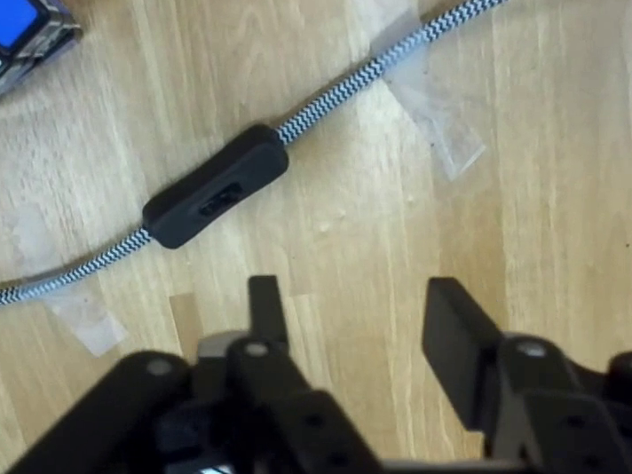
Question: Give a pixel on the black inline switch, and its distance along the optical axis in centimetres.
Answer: (216, 186), 23.1 cm

